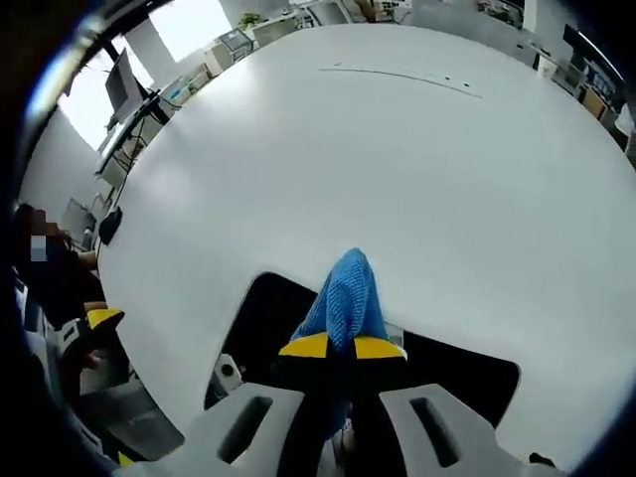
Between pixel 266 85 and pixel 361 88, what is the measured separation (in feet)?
0.637

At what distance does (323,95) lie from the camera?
0.246m

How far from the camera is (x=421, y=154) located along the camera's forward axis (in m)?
0.177

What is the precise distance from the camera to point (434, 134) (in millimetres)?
185

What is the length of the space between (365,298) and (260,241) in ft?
0.360

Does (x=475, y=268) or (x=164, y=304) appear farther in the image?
(x=164, y=304)

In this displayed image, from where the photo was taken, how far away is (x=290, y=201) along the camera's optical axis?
7.18 inches

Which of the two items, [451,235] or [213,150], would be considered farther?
[213,150]

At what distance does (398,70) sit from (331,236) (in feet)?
1.073

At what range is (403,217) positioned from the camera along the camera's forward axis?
0.157 m

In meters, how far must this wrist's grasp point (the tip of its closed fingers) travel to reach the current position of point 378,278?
0.040

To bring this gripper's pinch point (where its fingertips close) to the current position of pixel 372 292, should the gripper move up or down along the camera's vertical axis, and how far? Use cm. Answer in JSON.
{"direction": "up", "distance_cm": 2.8}

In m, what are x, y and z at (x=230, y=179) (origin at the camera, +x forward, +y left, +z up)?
(0.212, 0.113, 0.070)

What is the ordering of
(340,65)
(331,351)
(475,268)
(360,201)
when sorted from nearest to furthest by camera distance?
(331,351) → (475,268) → (360,201) → (340,65)

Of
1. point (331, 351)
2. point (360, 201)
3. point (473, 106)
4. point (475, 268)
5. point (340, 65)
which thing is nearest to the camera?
point (331, 351)

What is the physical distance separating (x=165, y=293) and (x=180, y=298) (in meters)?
0.031

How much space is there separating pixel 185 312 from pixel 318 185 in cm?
18.0

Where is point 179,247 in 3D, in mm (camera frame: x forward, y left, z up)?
(192, 170, -8)

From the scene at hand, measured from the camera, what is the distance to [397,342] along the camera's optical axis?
0.396 ft

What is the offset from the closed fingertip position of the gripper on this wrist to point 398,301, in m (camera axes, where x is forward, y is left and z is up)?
(0.007, -0.037, 0.013)

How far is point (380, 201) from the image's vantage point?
6.53 inches

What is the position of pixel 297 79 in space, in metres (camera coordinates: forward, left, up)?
(0.288, 0.056, 0.287)

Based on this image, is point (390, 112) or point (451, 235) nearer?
point (451, 235)

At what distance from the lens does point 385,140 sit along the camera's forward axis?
191mm

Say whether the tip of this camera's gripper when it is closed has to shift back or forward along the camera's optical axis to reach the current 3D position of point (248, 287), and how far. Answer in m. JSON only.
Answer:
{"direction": "forward", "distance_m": 0.031}

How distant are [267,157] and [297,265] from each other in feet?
0.433

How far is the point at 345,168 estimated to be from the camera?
0.185m
